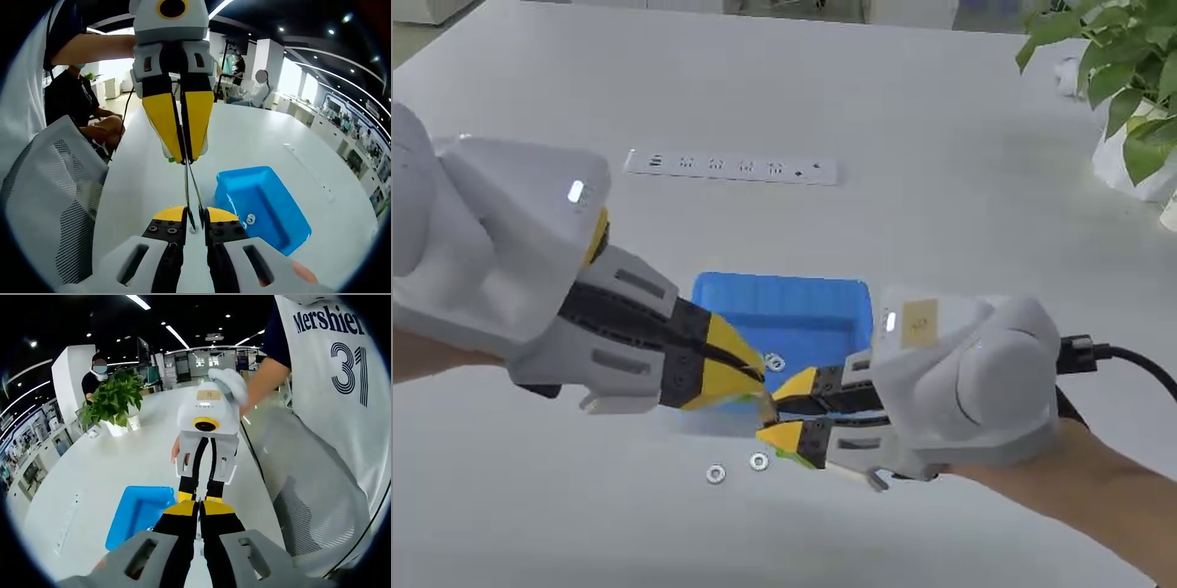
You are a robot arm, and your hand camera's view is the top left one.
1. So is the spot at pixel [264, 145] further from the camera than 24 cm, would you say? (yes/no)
Yes.
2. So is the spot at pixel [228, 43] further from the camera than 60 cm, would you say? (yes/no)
Yes.
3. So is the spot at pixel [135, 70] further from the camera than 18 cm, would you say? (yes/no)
No.
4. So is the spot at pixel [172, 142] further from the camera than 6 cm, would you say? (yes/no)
Yes.
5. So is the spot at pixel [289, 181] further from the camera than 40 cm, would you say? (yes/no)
No.
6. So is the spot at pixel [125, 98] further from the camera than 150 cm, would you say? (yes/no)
Yes.
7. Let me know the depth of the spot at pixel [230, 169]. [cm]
The depth of the spot at pixel [230, 169] is 29.3 cm.
